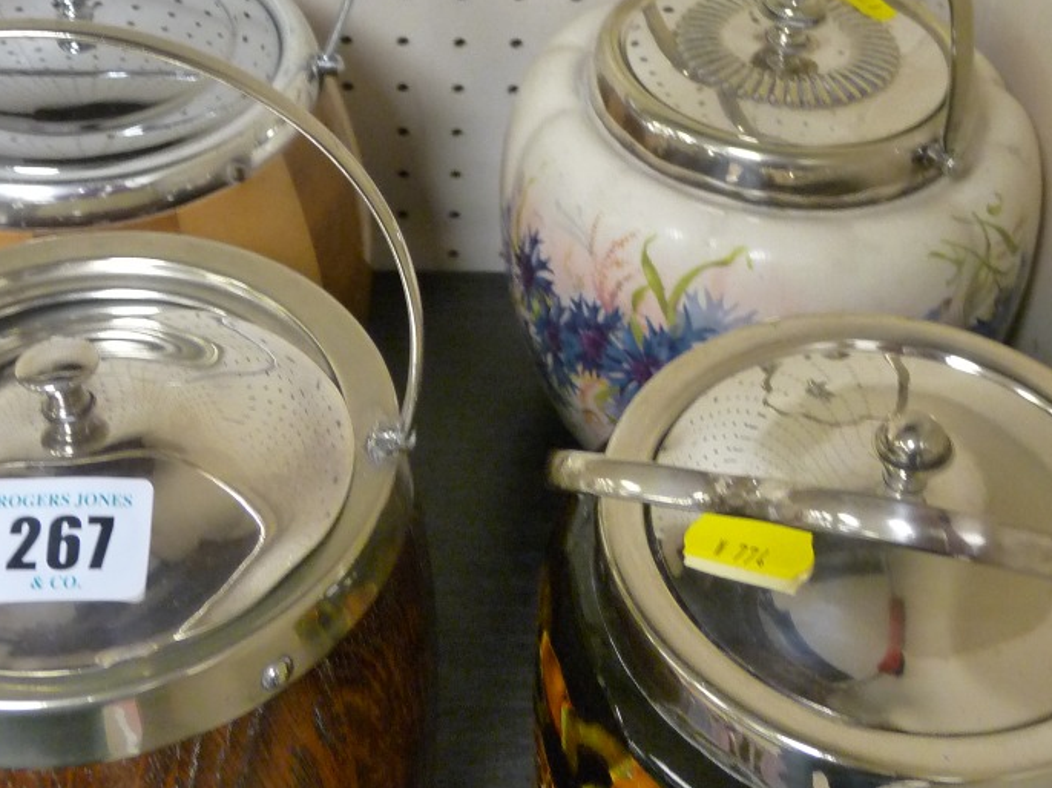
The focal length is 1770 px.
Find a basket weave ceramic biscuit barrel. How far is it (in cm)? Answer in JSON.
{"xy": [861, 730], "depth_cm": 37.7}
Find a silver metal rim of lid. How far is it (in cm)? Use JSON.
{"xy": [867, 750], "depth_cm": 37.3}
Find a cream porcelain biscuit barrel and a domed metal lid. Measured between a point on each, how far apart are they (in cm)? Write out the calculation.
Cream porcelain biscuit barrel: at (759, 154), depth ≈ 49.9 cm
Domed metal lid: at (882, 612), depth ≈ 39.7 cm
Difference in the image plane ≈ 10.6 cm
Depth difference = 49.9 - 39.7 = 10.2 cm
Straight-line distance = sqrt(difference in the image plane^2 + depth difference^2) = sqrt(10.6^2 + 10.2^2) = 14.7 cm
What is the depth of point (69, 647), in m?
0.392
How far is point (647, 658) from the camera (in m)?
0.408
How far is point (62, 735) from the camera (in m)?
0.382
